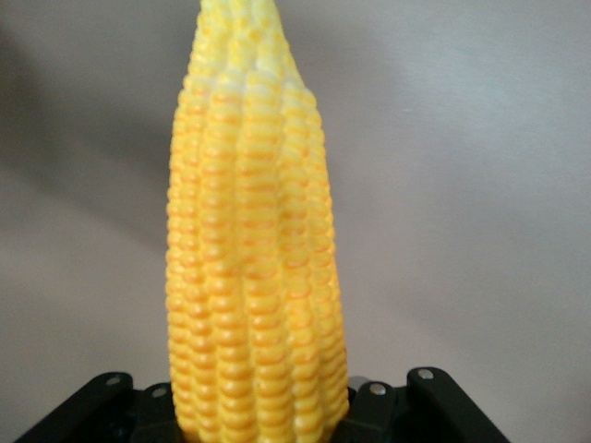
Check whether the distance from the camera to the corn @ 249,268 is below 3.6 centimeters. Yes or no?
no
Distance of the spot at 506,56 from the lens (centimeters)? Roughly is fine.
24 centimeters.
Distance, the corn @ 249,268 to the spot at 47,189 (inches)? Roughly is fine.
Looks like 14 inches.
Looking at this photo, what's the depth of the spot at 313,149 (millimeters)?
About 103 millimeters from the camera.
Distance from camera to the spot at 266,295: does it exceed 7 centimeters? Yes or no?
yes
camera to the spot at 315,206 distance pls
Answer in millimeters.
Estimated at 99 millimeters.
